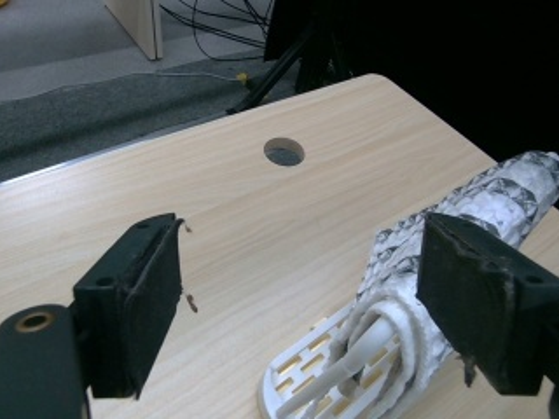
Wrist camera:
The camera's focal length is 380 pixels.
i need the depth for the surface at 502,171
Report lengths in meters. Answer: 0.19
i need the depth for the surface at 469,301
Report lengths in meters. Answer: 0.07
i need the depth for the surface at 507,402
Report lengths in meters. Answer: 0.31
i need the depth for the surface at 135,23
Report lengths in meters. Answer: 1.58
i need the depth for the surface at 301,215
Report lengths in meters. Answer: 0.40
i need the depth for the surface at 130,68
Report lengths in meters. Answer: 1.53
